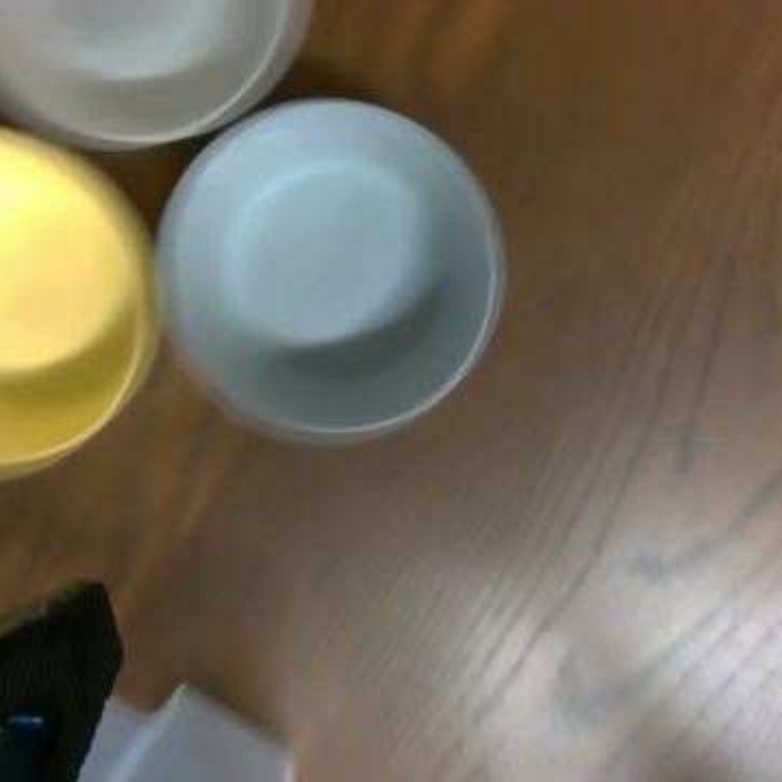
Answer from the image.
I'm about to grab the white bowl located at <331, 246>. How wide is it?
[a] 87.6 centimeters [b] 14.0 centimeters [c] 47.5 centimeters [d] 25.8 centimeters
[b]
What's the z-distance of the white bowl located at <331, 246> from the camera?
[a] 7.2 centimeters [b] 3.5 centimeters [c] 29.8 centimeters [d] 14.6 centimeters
[c]
